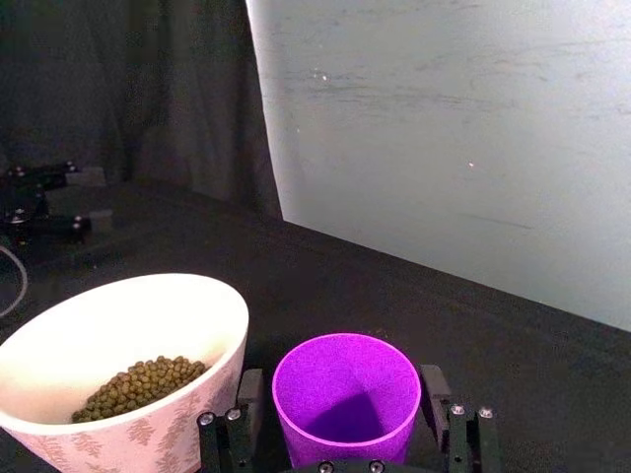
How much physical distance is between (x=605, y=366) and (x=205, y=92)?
0.828 meters

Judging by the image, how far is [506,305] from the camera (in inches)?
13.65

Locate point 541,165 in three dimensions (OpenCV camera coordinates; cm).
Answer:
(33.7, -10.7, 57.2)

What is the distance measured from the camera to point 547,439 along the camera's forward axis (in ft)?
0.763

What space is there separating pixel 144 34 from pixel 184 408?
800 mm

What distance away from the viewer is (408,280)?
15.50 inches

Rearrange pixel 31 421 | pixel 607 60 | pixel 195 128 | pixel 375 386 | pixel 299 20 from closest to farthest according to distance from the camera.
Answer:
1. pixel 375 386
2. pixel 31 421
3. pixel 607 60
4. pixel 299 20
5. pixel 195 128

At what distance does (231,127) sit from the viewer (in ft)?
2.853

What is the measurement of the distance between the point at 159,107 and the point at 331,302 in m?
0.660

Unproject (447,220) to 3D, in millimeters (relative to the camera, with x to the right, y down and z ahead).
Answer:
(242, -31, 710)

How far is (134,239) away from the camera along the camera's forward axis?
21.14 inches

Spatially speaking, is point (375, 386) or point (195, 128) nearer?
point (375, 386)

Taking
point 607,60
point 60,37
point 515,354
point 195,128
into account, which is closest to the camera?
point 515,354

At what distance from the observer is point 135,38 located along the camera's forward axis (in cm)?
75.1

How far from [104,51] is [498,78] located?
2.292ft

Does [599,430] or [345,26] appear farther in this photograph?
[345,26]

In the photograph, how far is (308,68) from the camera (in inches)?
31.79

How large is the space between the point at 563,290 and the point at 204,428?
2.127ft

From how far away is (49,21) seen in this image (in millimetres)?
668

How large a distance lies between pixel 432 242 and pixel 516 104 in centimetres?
28.3

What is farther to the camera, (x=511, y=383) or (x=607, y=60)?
(x=607, y=60)

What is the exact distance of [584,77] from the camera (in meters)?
0.504

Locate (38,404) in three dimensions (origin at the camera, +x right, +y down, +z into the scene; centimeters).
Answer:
(-15.1, 9.2, 21.1)
